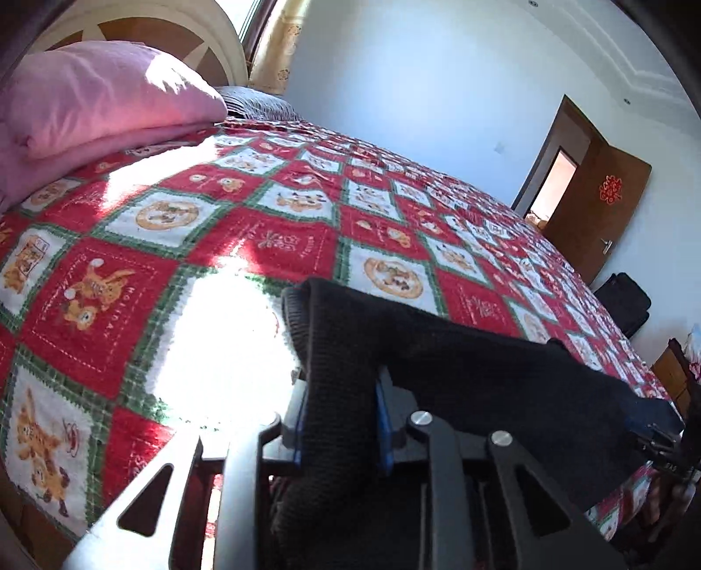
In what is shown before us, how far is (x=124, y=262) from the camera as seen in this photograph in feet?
0.424

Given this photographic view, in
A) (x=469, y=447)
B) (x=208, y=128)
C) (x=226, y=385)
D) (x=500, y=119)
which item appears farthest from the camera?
(x=500, y=119)

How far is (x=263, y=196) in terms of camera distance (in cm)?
25.0

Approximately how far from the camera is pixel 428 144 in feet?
6.477

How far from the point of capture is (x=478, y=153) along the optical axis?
196.0cm

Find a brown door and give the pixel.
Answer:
(587,193)

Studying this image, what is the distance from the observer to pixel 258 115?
0.817 meters

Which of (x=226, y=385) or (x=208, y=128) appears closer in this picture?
(x=226, y=385)

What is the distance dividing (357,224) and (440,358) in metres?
0.181

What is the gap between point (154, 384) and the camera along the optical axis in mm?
97

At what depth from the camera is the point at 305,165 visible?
41.1cm

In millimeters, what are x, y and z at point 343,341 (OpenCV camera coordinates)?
(0, 17, 109)

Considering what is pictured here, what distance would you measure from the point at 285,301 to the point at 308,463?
0.089 meters

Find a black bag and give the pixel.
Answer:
(626, 302)

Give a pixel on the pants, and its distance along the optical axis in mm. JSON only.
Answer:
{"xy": [438, 350], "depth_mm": 131}

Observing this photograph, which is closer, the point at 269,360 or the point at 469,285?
the point at 269,360

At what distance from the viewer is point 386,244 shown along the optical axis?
0.257m

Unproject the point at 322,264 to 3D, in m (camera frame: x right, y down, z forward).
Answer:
(-0.014, -0.025, 0.190)

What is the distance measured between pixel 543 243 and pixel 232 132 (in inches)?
48.22

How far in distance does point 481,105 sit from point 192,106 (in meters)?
2.401
